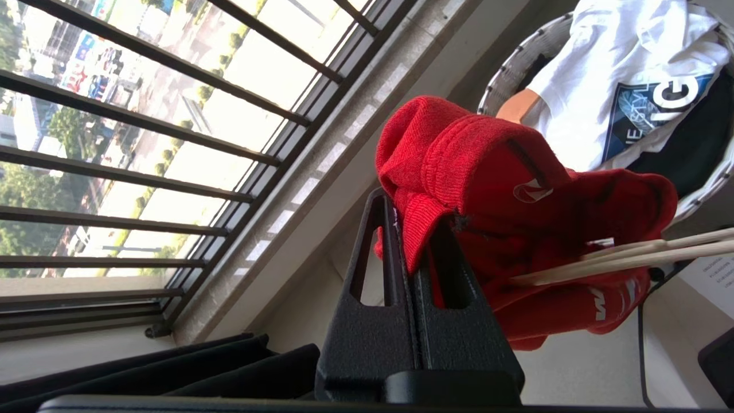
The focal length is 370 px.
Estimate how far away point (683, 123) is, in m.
0.51
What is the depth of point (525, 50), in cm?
63.2
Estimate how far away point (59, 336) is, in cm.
95.4
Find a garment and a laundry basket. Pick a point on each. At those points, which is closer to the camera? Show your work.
Garment: pixel (631, 73), depth ≈ 52.8 cm
Laundry basket: pixel (546, 41), depth ≈ 62.5 cm
Comparison: 52.8 < 62.5
Answer: garment
